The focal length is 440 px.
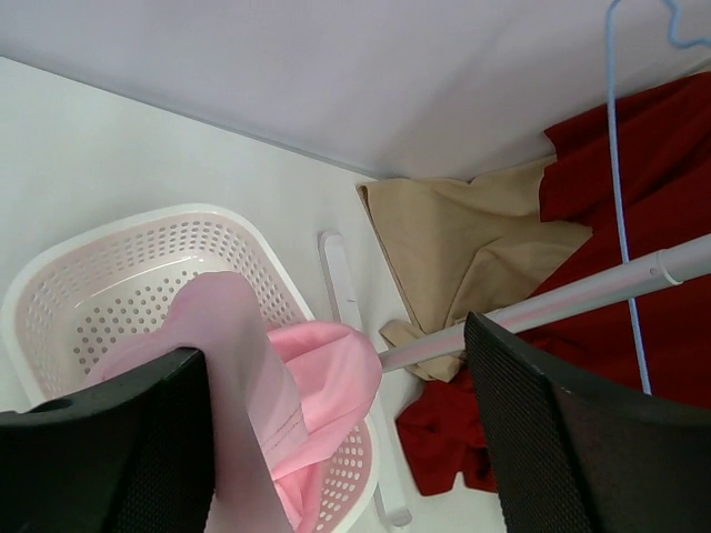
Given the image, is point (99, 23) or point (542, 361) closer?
point (542, 361)

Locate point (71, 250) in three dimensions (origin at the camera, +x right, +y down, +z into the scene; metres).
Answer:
(-0.255, -0.017, 0.381)

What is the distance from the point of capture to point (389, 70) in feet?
1.695

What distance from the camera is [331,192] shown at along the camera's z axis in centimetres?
63.6

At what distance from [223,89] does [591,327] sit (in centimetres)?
53.0

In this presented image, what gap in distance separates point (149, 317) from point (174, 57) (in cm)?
30.3

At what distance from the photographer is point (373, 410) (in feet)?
1.717

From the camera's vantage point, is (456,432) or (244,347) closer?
(244,347)

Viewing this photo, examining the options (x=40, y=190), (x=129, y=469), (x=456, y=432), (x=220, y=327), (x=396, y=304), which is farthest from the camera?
(x=396, y=304)

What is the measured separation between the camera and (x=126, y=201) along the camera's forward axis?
50.1 cm

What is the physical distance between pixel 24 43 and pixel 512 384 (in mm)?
641

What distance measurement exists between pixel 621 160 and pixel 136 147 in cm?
60.5

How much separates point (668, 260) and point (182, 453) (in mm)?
257

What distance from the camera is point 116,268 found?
44.1 centimetres

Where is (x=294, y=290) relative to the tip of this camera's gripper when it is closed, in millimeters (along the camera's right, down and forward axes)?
(-66, 4, 312)

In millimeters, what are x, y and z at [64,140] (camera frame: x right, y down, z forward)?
(-340, -150, 496)

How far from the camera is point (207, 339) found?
0.116 metres

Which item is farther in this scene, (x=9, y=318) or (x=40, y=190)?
(x=40, y=190)

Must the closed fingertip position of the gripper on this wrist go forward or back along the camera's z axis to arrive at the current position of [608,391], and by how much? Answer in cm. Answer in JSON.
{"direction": "back", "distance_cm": 6.8}

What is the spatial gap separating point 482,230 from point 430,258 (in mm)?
119

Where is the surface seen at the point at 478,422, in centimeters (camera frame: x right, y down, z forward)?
(15.2, 19.5, 55.2)

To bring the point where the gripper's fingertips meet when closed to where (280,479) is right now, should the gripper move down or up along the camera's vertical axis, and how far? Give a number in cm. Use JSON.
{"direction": "down", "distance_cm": 17.2}

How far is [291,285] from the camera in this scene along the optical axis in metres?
0.461

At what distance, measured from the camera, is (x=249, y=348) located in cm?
14.5

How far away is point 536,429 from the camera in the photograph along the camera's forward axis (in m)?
0.091

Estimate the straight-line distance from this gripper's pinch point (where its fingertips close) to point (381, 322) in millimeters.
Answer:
449

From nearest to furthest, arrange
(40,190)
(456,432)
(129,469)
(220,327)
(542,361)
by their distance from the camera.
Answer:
(129,469)
(542,361)
(220,327)
(40,190)
(456,432)
